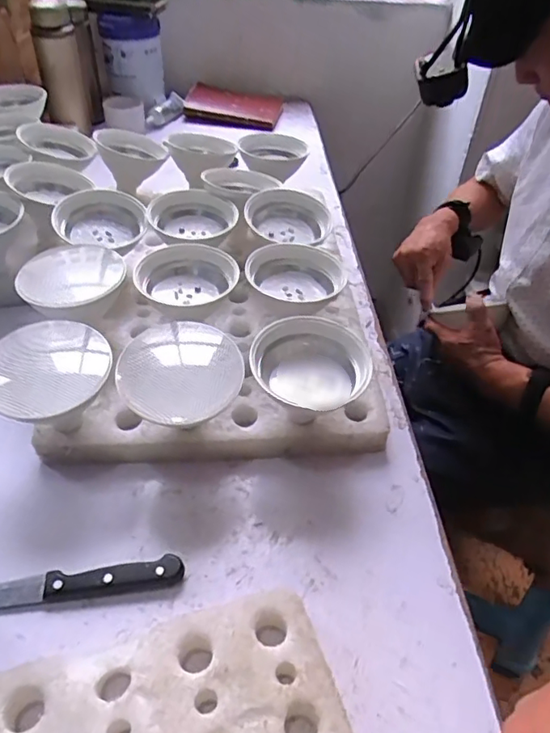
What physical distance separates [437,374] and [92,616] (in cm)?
58.1

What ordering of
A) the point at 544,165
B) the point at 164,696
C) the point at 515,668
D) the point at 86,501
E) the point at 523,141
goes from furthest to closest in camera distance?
1. the point at 515,668
2. the point at 523,141
3. the point at 544,165
4. the point at 86,501
5. the point at 164,696

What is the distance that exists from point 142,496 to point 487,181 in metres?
0.714

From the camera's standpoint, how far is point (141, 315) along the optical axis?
682 mm

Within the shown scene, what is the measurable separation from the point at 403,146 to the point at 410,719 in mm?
1076

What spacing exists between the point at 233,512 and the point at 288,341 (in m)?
0.178

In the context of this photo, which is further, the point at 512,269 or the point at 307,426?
the point at 512,269

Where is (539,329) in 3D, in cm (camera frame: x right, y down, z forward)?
(32.7, -4.6, 68.2)

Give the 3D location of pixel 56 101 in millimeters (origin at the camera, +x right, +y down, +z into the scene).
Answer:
(-424, -514, 1083)

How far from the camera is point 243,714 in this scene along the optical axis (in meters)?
0.384

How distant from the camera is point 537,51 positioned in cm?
50.2

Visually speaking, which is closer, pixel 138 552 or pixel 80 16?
pixel 138 552

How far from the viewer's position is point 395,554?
1.692 feet

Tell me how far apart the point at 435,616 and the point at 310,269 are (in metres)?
0.393

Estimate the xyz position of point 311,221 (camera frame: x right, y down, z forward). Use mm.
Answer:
(50, -198, 756)

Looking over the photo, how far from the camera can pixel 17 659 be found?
441mm

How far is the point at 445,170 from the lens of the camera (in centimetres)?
127.4

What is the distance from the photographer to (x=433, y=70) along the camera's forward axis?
0.548 meters

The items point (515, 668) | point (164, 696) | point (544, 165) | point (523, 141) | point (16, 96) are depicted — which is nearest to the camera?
point (164, 696)

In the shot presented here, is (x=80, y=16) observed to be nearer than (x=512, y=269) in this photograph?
No

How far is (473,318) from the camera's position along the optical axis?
72.5 cm

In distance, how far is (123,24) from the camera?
1127 millimetres

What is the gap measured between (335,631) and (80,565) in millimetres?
234
